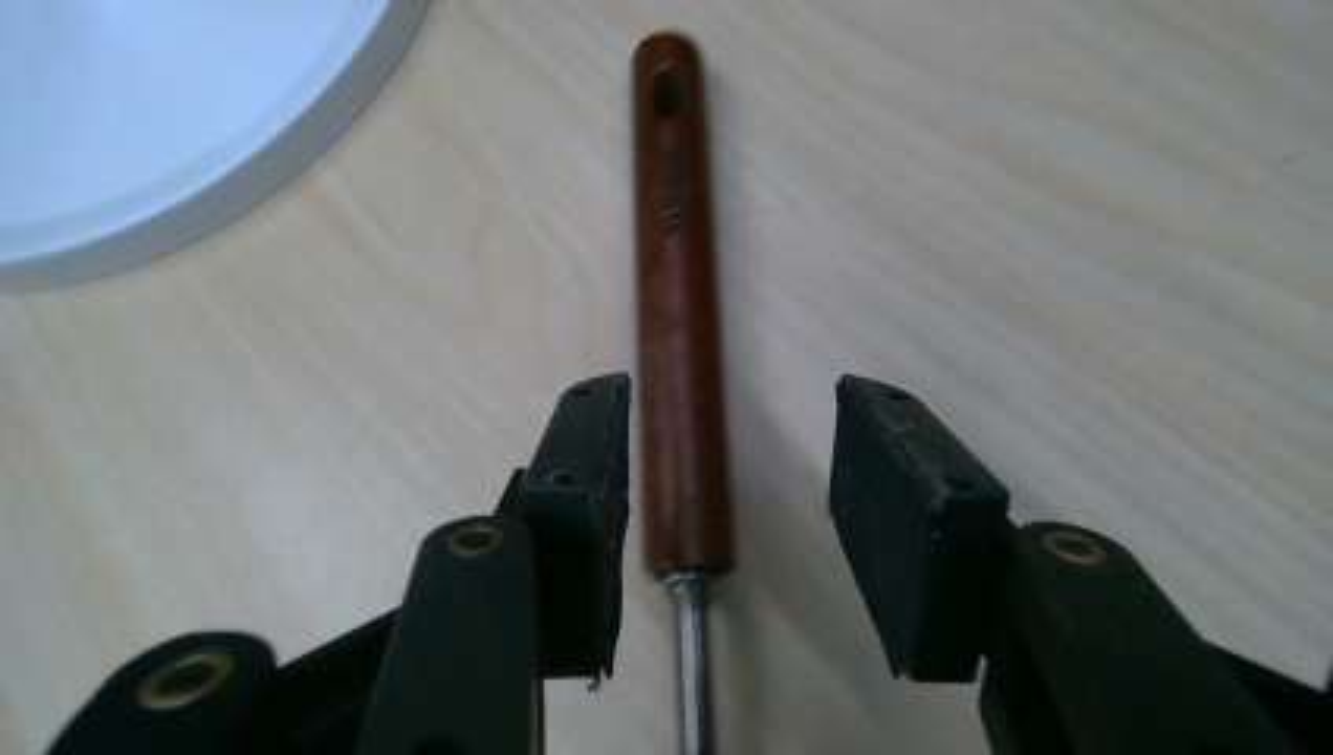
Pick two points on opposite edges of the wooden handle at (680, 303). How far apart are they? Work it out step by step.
Actual size: about 1.6 cm
Edges: (638, 306), (717, 302)
Size in the image = sqrt((717 - 638)^2 + (306 - 302)^2) = 79 px
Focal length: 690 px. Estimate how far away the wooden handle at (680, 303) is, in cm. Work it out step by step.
Depth = focal length * actual size / size in the image = 690 * 1.6 / 79 = 14.0 cm
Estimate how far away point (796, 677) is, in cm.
12.9
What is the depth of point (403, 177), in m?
0.176
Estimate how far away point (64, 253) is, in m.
0.169
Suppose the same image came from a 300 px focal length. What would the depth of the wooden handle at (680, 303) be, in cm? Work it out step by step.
Depth = focal length * actual size / size in the image = 300 * 1.6 / 79 = 6.1 cm
